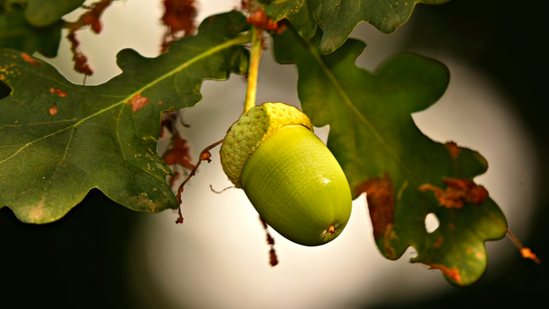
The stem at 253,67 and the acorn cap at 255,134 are 0.6 inches apart.
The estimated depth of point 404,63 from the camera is 7.4 inches.
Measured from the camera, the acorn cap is 6.3 inches away.
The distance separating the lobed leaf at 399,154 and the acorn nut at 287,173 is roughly 1.5 inches.
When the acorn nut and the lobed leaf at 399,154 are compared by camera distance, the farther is the lobed leaf.
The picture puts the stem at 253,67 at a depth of 6.7 inches.
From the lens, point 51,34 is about 7.5 inches away.
